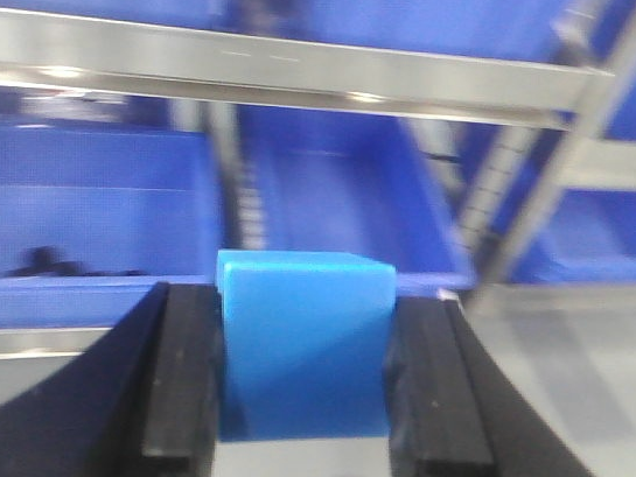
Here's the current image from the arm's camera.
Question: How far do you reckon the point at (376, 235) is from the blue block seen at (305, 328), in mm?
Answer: Around 1166mm.

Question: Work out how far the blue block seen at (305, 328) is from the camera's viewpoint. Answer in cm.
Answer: Around 11.3cm.

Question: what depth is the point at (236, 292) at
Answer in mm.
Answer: Around 109mm.

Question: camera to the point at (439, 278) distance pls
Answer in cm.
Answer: Around 106.8cm.

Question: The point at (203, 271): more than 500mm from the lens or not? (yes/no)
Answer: Yes.

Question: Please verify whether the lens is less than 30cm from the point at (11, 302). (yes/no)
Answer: No.

